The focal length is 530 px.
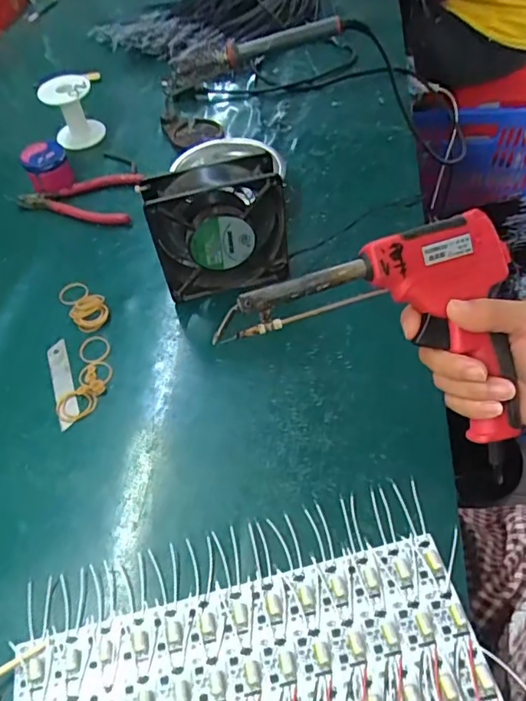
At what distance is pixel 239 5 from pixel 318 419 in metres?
0.757

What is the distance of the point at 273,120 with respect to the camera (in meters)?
0.725

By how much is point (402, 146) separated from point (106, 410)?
471 millimetres

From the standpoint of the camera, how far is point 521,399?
358 mm

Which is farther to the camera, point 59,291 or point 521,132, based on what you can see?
point 521,132

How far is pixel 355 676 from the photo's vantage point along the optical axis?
0.321 m

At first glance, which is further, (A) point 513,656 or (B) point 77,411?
(B) point 77,411

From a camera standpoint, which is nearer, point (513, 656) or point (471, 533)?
point (513, 656)

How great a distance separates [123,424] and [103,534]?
0.094m

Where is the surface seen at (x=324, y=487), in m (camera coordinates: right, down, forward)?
(0.047, 0.104, 0.402)

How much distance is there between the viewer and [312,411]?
44.4 centimetres

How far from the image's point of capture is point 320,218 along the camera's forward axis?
0.597 meters

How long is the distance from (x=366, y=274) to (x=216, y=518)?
207mm

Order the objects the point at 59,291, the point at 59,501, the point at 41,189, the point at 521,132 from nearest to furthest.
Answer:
the point at 59,501 → the point at 59,291 → the point at 41,189 → the point at 521,132

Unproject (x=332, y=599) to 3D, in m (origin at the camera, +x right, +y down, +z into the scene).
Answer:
(0.046, 0.166, 0.350)

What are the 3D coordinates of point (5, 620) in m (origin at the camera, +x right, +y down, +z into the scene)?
(-0.177, 0.186, 0.359)

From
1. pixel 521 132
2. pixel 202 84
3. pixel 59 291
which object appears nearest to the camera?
pixel 59 291

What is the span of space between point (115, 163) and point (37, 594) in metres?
0.522

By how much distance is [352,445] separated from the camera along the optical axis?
1.378 ft

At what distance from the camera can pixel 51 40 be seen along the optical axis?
1.072 meters

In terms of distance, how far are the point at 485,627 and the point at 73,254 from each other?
0.530 metres

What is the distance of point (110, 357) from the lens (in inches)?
19.56

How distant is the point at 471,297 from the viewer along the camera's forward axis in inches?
13.41
